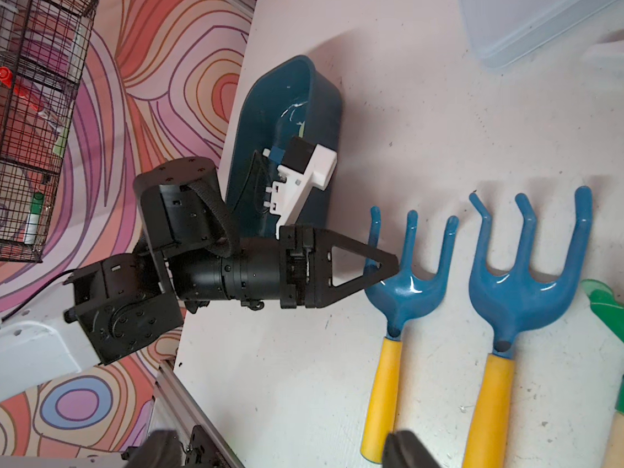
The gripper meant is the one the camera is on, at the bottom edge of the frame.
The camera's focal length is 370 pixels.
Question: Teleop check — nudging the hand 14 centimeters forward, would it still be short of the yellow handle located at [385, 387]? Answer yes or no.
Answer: yes

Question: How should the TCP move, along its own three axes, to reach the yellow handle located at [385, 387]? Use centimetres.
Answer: right by 8.5 / down by 17.1 / forward by 18.2

